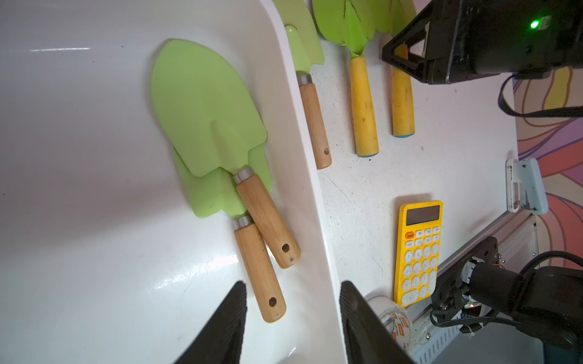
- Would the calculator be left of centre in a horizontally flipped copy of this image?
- Yes
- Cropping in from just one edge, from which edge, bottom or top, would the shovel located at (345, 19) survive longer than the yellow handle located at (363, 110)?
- Bottom
